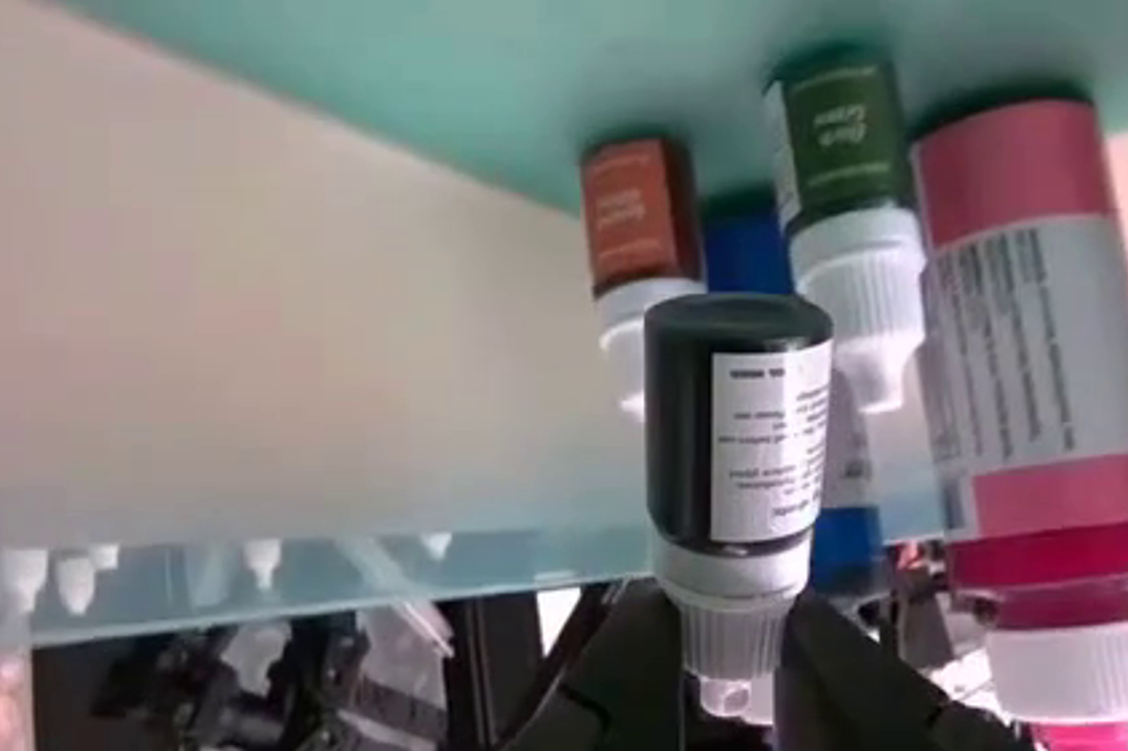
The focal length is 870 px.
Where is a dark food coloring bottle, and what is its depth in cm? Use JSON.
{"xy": [739, 346], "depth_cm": 7.7}
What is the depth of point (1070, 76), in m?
0.130
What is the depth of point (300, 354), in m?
0.225
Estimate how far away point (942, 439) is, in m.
0.139
